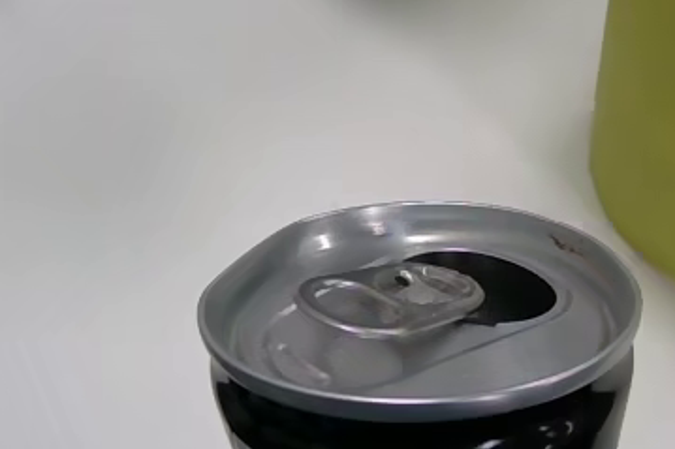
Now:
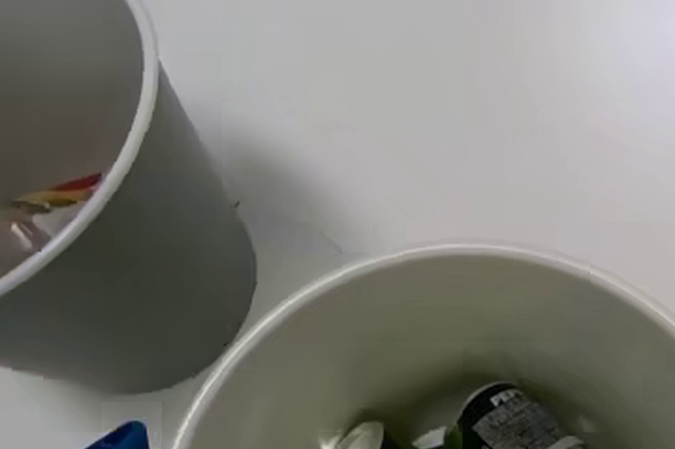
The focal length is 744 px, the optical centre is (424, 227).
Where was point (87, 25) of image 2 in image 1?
out of view
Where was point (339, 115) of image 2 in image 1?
out of view
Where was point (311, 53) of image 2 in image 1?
out of view
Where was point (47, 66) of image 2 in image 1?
out of view
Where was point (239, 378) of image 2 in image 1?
out of view
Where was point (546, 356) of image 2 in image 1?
out of view
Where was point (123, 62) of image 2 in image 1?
out of view
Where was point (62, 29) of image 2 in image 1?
out of view
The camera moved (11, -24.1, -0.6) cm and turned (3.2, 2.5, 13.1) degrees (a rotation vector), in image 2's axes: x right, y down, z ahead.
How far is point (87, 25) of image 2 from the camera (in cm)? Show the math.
Same point in image 1: out of view, so can't triangulate
Depth ≈ 40.2 cm
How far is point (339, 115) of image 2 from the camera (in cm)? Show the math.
Same point in image 1: out of view, so can't triangulate
Depth ≈ 57.3 cm
